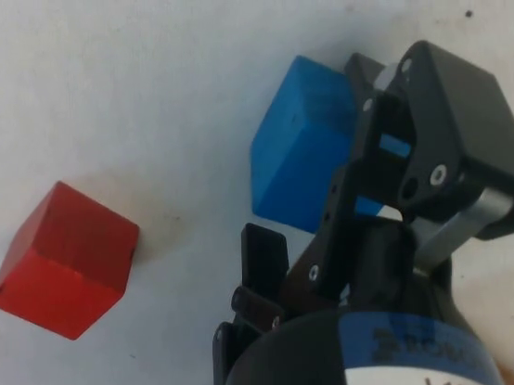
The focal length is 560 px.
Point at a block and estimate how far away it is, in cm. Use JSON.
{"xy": [63, 274], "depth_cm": 26.1}
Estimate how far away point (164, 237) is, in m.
0.312
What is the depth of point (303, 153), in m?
0.207
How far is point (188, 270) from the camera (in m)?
0.331
